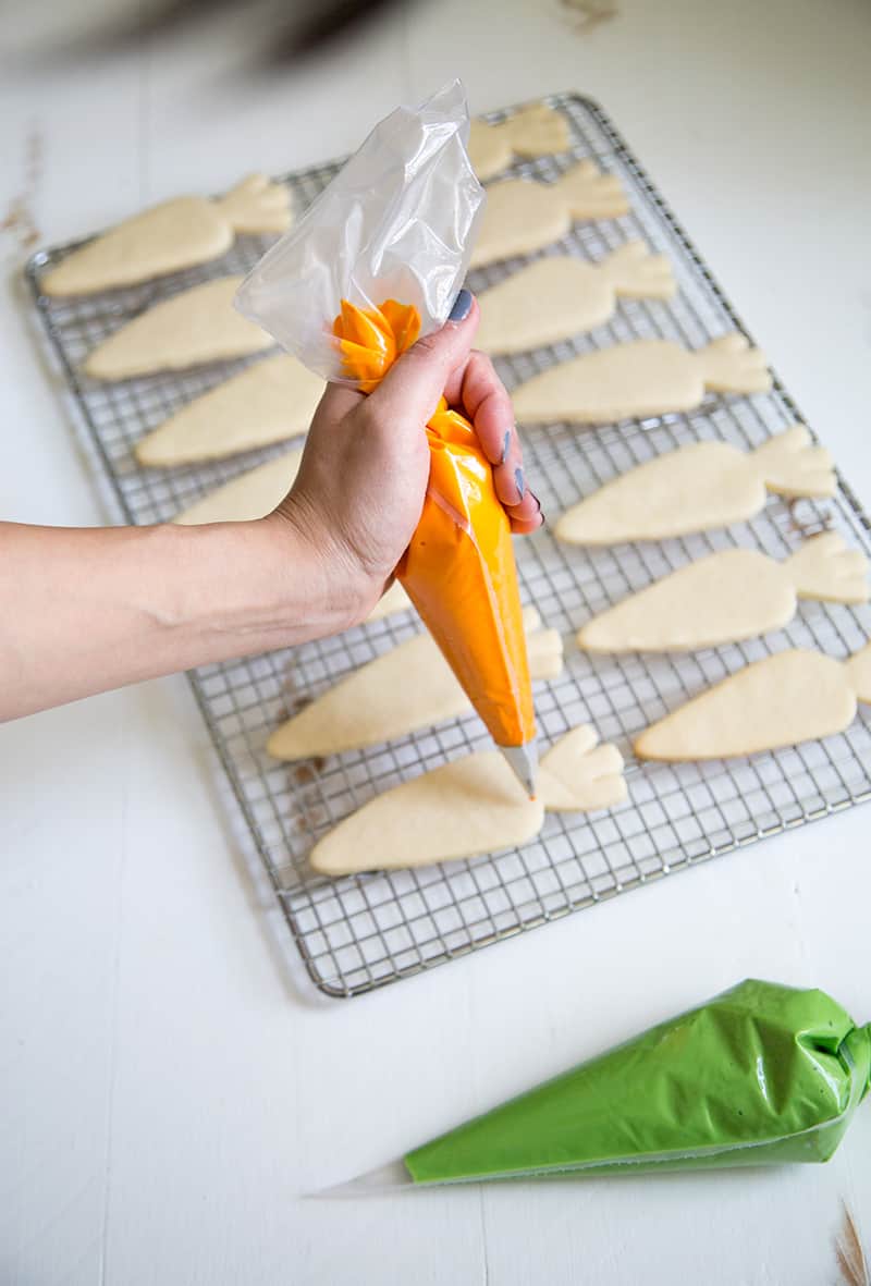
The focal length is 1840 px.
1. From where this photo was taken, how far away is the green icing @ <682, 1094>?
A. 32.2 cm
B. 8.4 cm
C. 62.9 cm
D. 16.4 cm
C
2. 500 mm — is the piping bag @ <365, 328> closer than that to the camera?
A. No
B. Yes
A
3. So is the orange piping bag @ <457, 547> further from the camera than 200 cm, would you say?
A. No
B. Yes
A
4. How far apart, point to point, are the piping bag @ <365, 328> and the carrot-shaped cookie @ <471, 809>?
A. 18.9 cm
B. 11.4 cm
A
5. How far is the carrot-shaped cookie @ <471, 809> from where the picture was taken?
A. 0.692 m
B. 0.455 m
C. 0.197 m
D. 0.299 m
A
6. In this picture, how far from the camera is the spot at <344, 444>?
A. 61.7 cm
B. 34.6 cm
A
